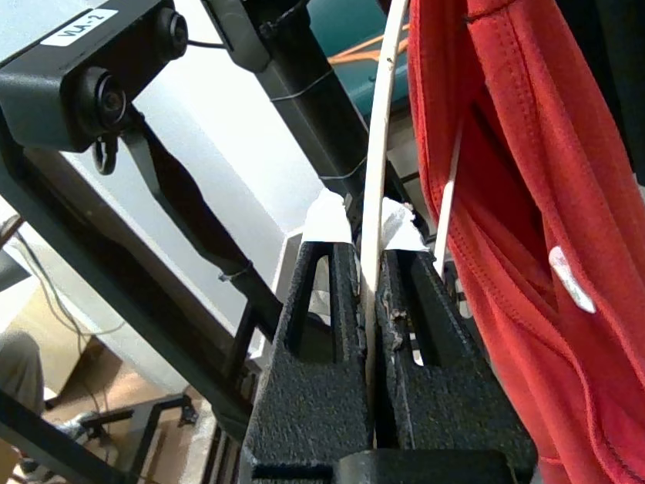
Tell me the distance from the camera to pixel <219, 77>.
1.52 m
Estimate how far from the lens pixel <86, 357> is.
1.97 m
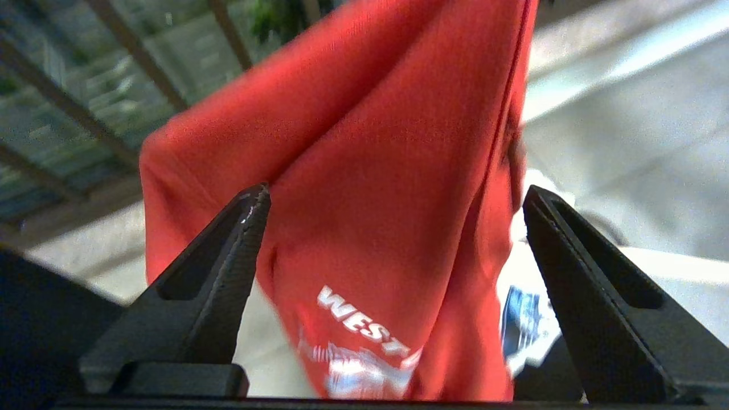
Tell me the distance from the camera to pixel <93, 119>.
0.59 m
Estimate how far from the lens pixel <637, 216> is.
0.92 m
